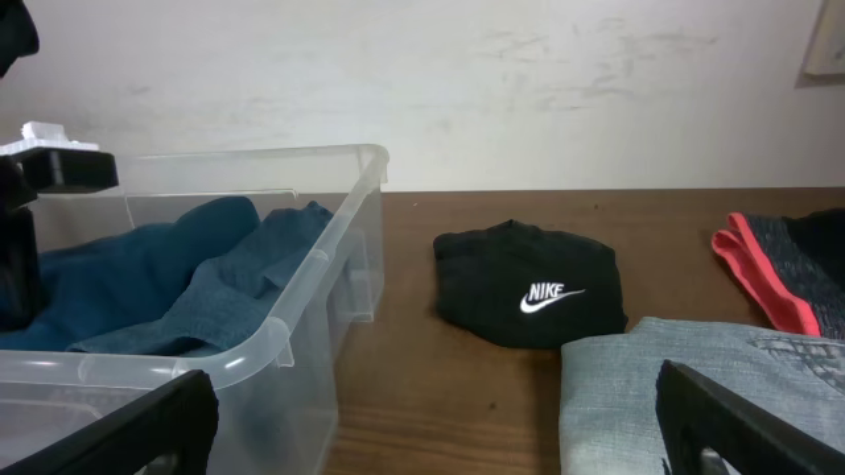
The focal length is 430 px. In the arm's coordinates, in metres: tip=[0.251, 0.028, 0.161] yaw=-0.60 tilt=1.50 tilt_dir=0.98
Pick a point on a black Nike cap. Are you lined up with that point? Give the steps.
Black Nike cap: pixel (530, 288)
Where the gripper would land if lowered straight down: below the image
Error right in the image ≈ 0.080 m
Error up in the image ≈ 0.225 m
Image right, in the arm's axes = (cos(yaw), sin(yaw)) = (cos(-0.60), sin(-0.60)) = (0.825, -0.565)
Image up, in the arm's axes = (-sin(yaw), cos(yaw)) = (0.565, 0.825)
Move = error right × image right + error up × image up = 0.080 × (0.825, -0.565) + 0.225 × (0.565, 0.825) = (0.193, 0.140) m
New position = tip + move = (0.251, 0.028) + (0.193, 0.140) = (0.444, 0.168) m
Length of the move = √(0.193² + 0.140²) = 0.238 m
Lined up (within 0.02 m)? 0.238 ≥ 0.02, so no
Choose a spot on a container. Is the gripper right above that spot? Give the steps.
Container: pixel (62, 388)
Where the gripper would land if lowered straight down: below the image
Error right in the image ≈ -0.146 m
Error up in the image ≈ 0.053 m
Image right, in the arm's axes = (cos(yaw), sin(yaw)) = (cos(-0.60), sin(-0.60)) = (0.825, -0.565)
Image up, in the arm's axes = (-sin(yaw), cos(yaw)) = (0.565, 0.825)
Move = error right × image right + error up × image up = -0.146 × (0.825, -0.565) + 0.053 × (0.565, 0.825) = (-0.091, 0.126) m
New position = tip + move = (0.251, 0.028) + (-0.091, 0.126) = (0.160, 0.154) m
Length of the move = √((-0.091)² + 0.126²) = 0.155 m
Lined up (within 0.02 m)? 0.155 ≥ 0.02, so no
